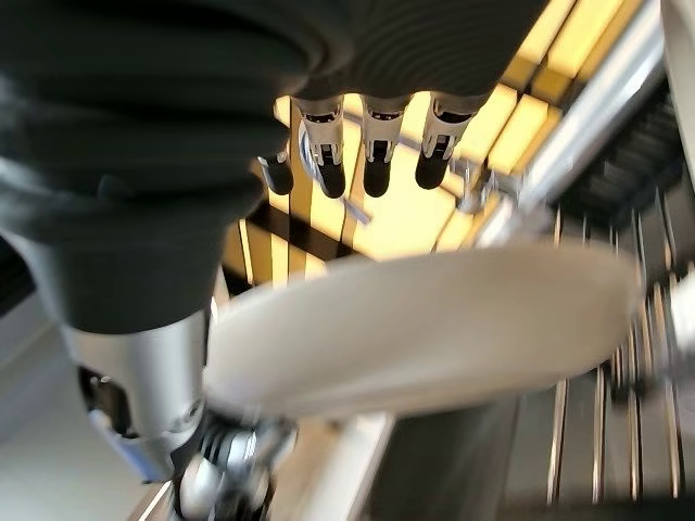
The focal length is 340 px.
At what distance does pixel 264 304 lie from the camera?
0.142m

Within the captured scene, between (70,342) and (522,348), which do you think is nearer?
(70,342)

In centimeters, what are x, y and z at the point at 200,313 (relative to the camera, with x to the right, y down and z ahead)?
(-2.7, 0.8, 7.1)

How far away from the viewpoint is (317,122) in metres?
0.127

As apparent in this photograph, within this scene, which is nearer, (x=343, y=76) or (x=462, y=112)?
(x=343, y=76)

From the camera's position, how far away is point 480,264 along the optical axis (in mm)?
124

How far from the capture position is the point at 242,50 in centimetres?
4.8

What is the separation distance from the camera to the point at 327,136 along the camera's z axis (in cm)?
13.4

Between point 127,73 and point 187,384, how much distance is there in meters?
0.061

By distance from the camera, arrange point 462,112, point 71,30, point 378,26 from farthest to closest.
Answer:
point 462,112 → point 378,26 → point 71,30

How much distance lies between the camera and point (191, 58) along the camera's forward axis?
45 mm

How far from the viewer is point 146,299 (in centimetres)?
6.2

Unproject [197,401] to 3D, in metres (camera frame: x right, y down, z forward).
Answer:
(-0.033, 0.030, 0.084)

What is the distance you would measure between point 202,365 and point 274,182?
0.099 meters

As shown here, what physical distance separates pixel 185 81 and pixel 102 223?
23 mm

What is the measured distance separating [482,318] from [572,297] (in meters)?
0.032

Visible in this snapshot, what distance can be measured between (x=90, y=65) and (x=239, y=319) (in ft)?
0.367

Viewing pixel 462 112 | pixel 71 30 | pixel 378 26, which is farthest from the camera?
pixel 462 112

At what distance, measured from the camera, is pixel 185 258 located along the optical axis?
6.1cm

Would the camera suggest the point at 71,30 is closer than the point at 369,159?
Yes

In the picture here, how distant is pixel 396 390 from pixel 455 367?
0.023 m

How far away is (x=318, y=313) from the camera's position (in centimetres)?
13.4

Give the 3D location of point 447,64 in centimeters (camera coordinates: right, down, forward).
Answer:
(2.6, -4.7, 7.5)
